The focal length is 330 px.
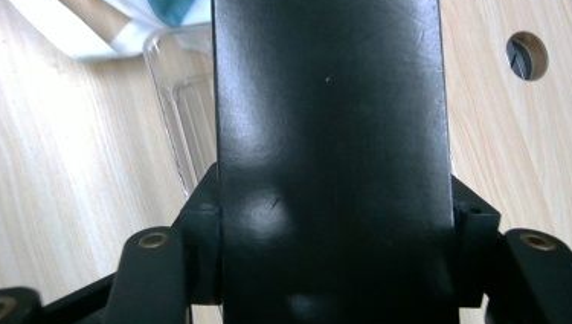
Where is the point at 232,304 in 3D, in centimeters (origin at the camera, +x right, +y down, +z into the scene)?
(-1.1, 3.1, 7.1)

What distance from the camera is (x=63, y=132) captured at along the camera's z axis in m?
0.230

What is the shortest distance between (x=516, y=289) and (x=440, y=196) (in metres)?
0.022

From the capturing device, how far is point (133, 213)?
0.233 metres

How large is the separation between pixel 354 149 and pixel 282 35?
0.029 meters

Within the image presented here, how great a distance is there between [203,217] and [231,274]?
0.014m

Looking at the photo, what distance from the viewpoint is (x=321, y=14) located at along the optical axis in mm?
73

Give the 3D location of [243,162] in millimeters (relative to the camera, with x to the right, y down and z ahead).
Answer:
(-9, 0, 72)

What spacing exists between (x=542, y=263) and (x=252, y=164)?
0.195 ft

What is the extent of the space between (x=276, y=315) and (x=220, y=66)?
0.181 ft

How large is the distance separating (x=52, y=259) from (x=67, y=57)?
13.8 centimetres

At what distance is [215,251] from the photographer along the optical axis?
0.243 feet

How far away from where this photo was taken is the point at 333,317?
0.232 ft

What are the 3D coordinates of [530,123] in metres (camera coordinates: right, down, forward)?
(0.230, -0.037, 0.305)

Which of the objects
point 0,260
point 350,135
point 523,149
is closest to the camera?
point 350,135

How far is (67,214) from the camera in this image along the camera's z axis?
225 millimetres

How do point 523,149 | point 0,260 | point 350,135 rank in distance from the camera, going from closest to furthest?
1. point 350,135
2. point 0,260
3. point 523,149

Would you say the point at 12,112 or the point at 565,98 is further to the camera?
the point at 565,98

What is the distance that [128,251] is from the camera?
66 millimetres

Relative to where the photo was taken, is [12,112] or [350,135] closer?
[350,135]

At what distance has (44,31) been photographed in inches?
8.21

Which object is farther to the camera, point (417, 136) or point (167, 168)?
point (167, 168)

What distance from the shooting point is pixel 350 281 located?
0.233 feet
